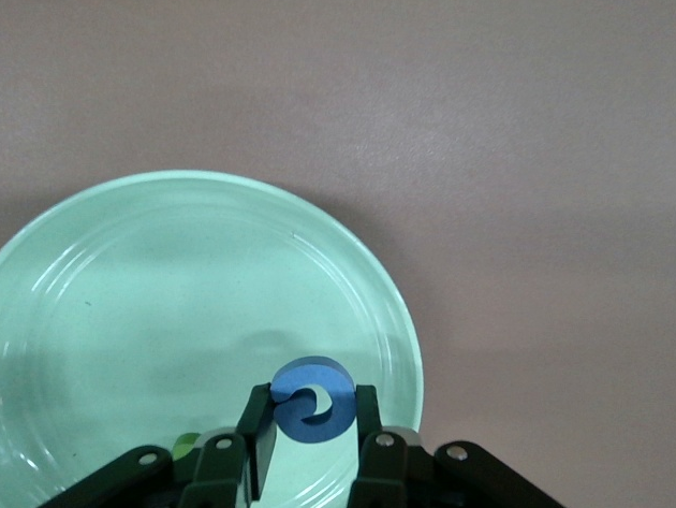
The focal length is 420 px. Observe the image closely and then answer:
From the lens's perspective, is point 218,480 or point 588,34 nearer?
point 218,480

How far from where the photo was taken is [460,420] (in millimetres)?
216

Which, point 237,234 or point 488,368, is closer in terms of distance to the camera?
point 237,234

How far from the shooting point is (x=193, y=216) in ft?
0.598

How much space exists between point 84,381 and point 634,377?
27.9cm

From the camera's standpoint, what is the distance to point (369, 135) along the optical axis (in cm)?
19.0

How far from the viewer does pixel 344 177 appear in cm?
19.2

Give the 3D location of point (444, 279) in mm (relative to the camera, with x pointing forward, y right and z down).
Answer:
(203, 52, 13)

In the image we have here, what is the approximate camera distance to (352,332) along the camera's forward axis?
19.4 cm

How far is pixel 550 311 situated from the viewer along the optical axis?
0.210m

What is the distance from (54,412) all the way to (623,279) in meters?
0.286

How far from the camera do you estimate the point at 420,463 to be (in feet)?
0.367

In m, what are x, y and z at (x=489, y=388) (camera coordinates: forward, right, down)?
(0.214, 0.079, 0.070)

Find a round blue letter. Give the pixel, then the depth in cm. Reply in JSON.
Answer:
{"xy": [312, 401], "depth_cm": 14.9}

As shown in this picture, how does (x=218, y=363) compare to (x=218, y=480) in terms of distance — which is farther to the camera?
(x=218, y=363)

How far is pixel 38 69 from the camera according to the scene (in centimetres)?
17.6

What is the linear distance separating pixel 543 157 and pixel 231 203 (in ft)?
0.483

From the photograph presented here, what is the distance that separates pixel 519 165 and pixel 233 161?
134 millimetres
